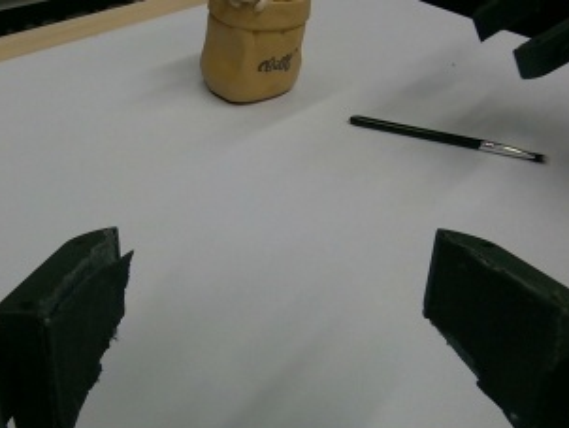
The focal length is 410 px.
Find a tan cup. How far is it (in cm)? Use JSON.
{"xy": [251, 59], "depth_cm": 30.7}
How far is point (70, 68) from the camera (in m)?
0.356
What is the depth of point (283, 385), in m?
0.185
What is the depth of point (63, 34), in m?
0.446
